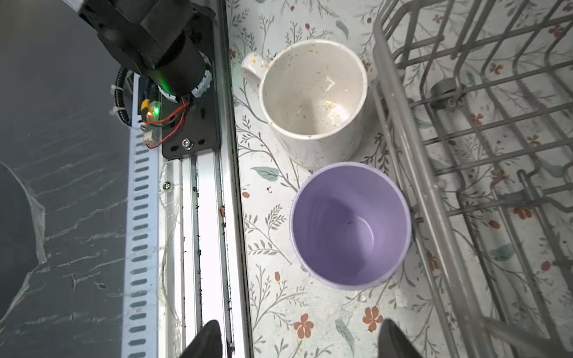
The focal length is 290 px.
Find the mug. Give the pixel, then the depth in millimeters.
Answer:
[315,98], 320 millimeters

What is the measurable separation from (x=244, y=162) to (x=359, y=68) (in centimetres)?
16.2

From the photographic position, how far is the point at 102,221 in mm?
347

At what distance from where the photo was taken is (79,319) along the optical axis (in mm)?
320

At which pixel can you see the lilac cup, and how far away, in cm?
(349, 226), 28.5 cm

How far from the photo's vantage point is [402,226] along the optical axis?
0.614 ft

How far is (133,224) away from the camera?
339mm

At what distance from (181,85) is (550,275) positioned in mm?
407

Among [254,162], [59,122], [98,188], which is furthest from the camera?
[59,122]

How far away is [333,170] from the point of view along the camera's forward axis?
7.98 inches

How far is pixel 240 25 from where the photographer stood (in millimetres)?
388

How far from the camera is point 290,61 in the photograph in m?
0.258

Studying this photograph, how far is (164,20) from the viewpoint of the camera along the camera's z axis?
0.261m

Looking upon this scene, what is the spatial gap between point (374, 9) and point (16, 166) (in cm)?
50.2

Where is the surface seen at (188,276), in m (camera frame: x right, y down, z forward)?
(-0.101, 0.095, 0.310)

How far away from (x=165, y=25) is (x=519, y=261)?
0.374 m

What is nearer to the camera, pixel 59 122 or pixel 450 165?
pixel 450 165

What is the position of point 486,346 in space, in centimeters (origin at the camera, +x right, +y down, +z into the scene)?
(8.2, 6.4, 11.6)

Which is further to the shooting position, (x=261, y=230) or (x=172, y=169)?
(x=172, y=169)
